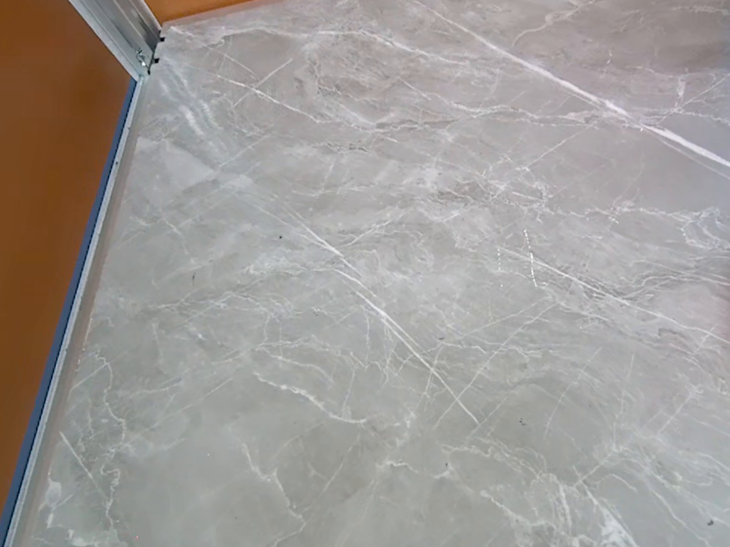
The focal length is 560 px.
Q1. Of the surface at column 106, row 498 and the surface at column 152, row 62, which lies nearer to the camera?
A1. the surface at column 106, row 498

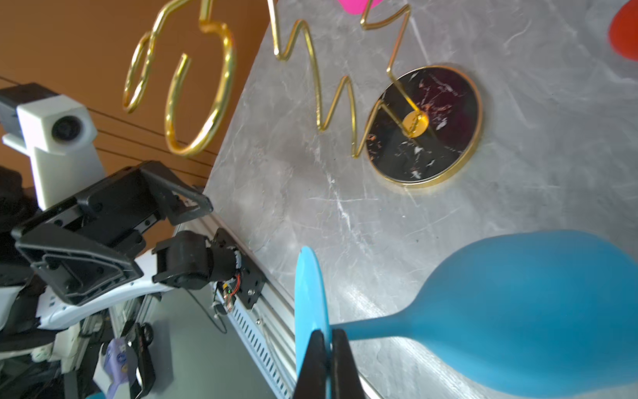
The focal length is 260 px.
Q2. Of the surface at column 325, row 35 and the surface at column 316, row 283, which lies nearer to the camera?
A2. the surface at column 316, row 283

